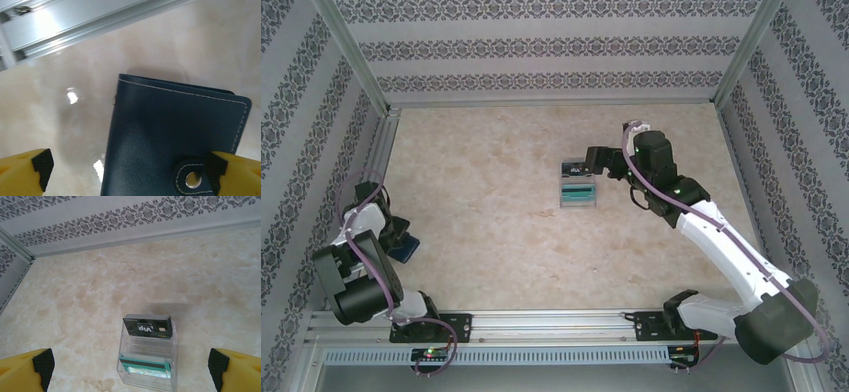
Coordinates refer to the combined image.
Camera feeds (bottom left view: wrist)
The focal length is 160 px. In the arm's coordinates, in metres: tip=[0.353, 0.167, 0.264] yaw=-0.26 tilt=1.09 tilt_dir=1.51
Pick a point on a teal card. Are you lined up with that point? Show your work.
Teal card: pixel (144, 365)
Where the gripper would land if lowered straight down: (181, 389)
Error right in the image ≈ -0.052 m
Error up in the image ≈ 0.037 m
Image right, in the arm's axes = (cos(yaw), sin(yaw)) = (cos(-0.26), sin(-0.26)) = (0.966, -0.257)
Image up, in the arm's axes = (-sin(yaw), cos(yaw)) = (0.257, 0.966)
Move = error right * image right + error up * image up = -0.052 * (0.966, -0.257) + 0.037 * (0.257, 0.966) = (-0.041, 0.049) m
Target = tip + move = (0.353, 0.167) + (-0.041, 0.049) = (0.312, 0.216) m
Length of the move = sqrt((-0.041)^2 + 0.049^2) = 0.064 m
Lined up (within 0.02 m)? 0.064 >= 0.02, so no
